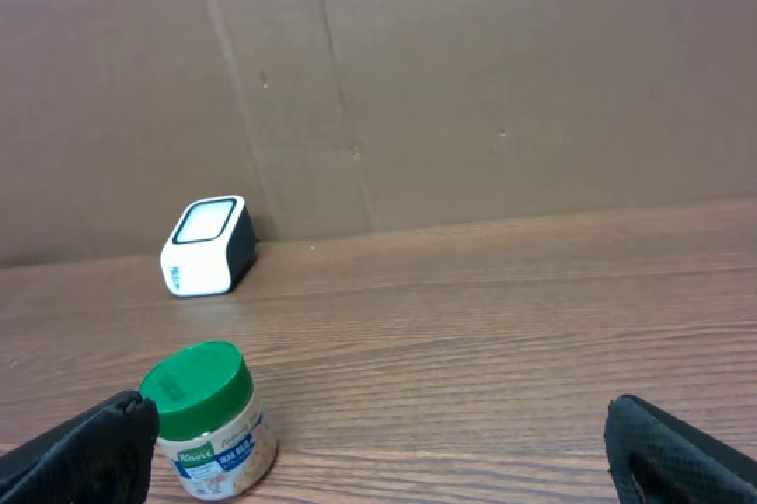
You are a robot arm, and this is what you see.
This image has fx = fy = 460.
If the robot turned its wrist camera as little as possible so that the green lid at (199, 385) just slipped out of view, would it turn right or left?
Right
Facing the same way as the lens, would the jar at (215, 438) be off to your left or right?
Left
